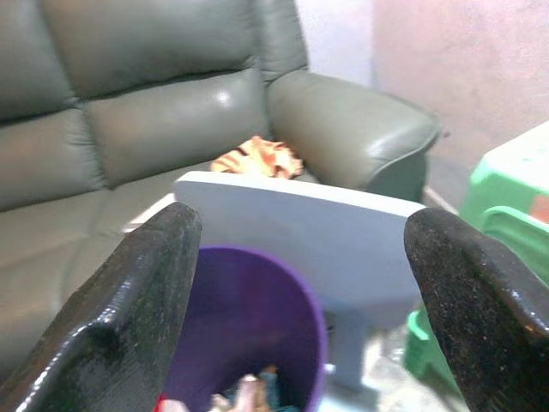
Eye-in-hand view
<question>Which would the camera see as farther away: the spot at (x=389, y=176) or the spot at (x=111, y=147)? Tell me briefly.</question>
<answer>the spot at (x=111, y=147)</answer>
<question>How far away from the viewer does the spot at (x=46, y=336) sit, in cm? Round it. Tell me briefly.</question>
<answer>Around 5 centimetres.</answer>
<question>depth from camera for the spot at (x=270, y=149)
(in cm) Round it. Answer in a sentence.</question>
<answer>It's roughly 91 centimetres from the lens.</answer>
